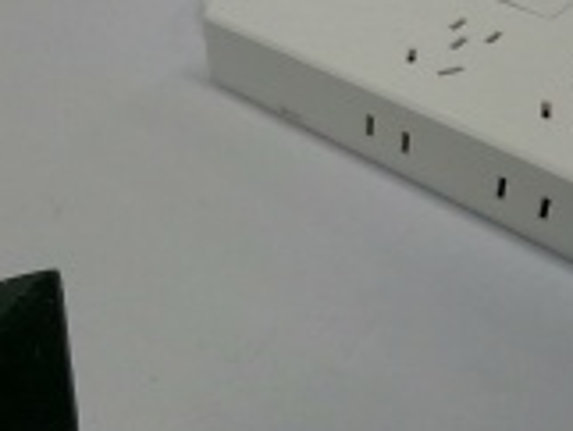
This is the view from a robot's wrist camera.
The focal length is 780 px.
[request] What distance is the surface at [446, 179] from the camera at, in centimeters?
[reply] roughly 21 centimeters
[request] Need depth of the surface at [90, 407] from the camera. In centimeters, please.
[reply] roughly 17 centimeters
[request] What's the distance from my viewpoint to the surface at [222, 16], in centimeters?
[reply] roughly 25 centimeters
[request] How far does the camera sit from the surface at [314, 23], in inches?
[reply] roughly 10 inches
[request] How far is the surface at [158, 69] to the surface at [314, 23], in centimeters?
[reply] roughly 6 centimeters
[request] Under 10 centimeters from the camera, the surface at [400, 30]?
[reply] no
